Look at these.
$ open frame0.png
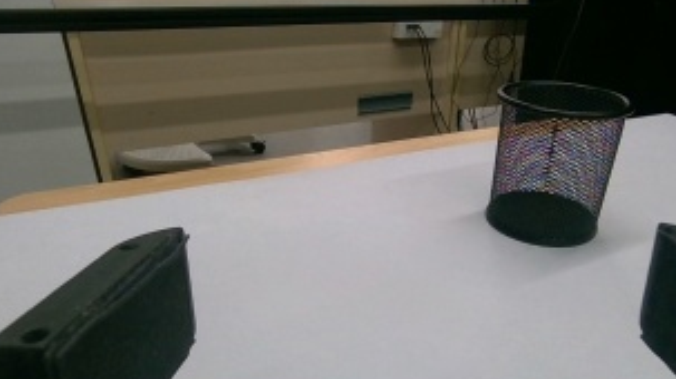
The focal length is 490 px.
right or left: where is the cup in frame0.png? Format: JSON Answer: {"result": "right"}
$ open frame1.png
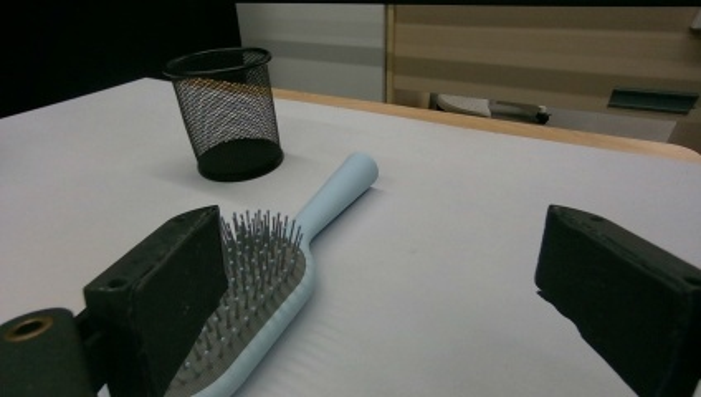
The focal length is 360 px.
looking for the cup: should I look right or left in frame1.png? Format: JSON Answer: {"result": "left"}
